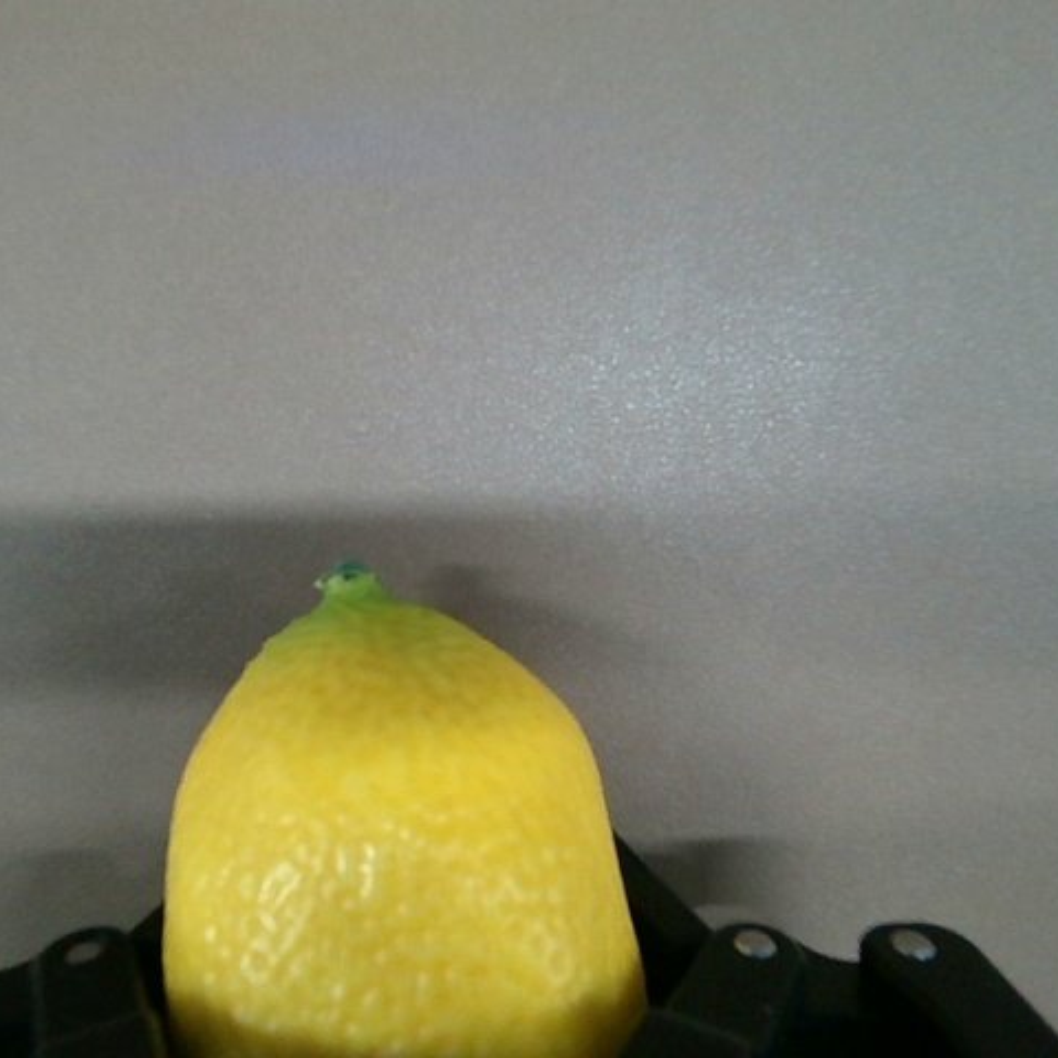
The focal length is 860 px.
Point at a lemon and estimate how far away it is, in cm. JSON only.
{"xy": [391, 882], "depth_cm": 9.4}
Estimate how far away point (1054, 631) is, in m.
0.146
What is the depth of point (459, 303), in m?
0.143
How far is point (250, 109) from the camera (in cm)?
14.1
